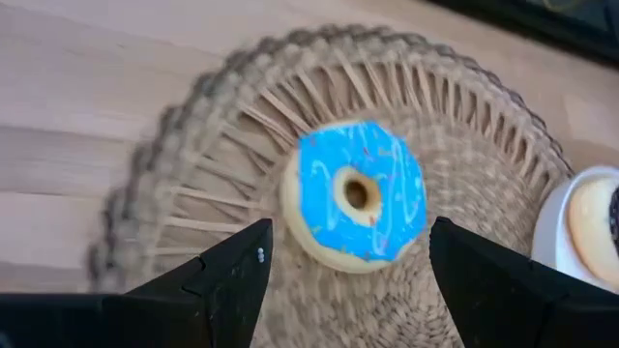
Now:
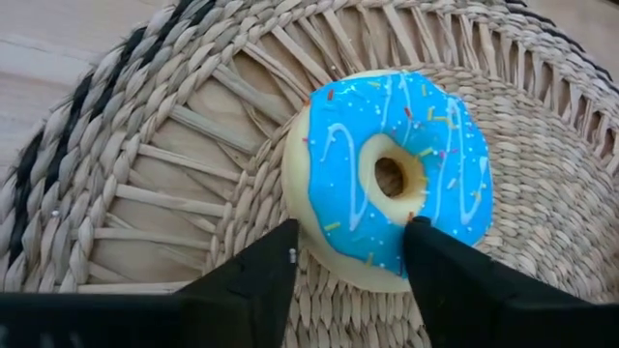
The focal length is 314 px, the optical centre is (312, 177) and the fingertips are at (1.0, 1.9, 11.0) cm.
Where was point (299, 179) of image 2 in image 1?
[293, 199]
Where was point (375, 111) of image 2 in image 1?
[343, 152]
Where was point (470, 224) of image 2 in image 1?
[412, 224]
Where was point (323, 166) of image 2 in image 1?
[309, 190]
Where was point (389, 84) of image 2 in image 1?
[351, 132]
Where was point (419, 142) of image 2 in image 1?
[374, 171]
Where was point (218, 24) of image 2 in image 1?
[223, 95]
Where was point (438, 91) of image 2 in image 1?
[385, 134]
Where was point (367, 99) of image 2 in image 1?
[337, 144]
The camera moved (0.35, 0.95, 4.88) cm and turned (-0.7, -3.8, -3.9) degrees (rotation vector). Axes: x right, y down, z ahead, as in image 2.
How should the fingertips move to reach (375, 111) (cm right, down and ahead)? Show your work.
Same point in image 1: (343, 152)
Lens distortion: small
Corrected for the turn = (343, 152) rotated by (0.7, 3.8, 3.9) degrees = (366, 151)
Parallax in y = 151 − 111 = 40 px
Pixels from centre = 151 − 177 = -26 px
Depth = (focal length × move down − pixels from centre × move ahead) / parallax = (314 × 0.95 − (-26) × 4.88) / 40 = (298.3 − (-126.88)) / 40 = 425.18 / 40 = 10.6 cm
Right of the camera = (x − centre x) × depth / focal length = (375 − 312) × 10.6 / 314 = 2.1 cm
Down from the camera = (y − centre y) × depth / focal length = (111 − 177) × 10.6 / 314 = -2.2 cm
Offset = (right, down, depth) − fingertips = (2.1, -2.2, 10.6) − (1.0, 1.9, 11.0) = (1.1, -4.1, -0.4) cm
Between the fingers? no
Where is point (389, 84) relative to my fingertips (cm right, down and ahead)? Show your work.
Same point in image 1: (351, 132)
Lens distortion: small
Corrected for the turn = (351, 132) rotated by (0.7, 3.8, 3.9) degrees = (376, 131)
Parallax in y = 131 − 84 = 47 px
Pixels from centre = 131 − 177 = -46 px
Depth = (focal length × move down − pixels from centre × move ahead) / parallax = (314 × 0.95 − (-46) × 4.88) / 47 = (298.3 − (-224.48)) / 47 = 522.78 / 47 = 11.1 cm
Right of the camera = (x − centre x) × depth / focal length = (389 − 312) × 11.1 / 314 = 2.7 cm
Down from the camera = (y − centre y) × depth / focal length = (84 − 177) × 11.1 / 314 = -3.3 cm
Offset = (right, down, depth) − fingertips = (2.7, -3.3, 11.1) − (1.0, 1.9, 11.0) = (1.7, -5.2, 0.1) cm
Between the fingers? no
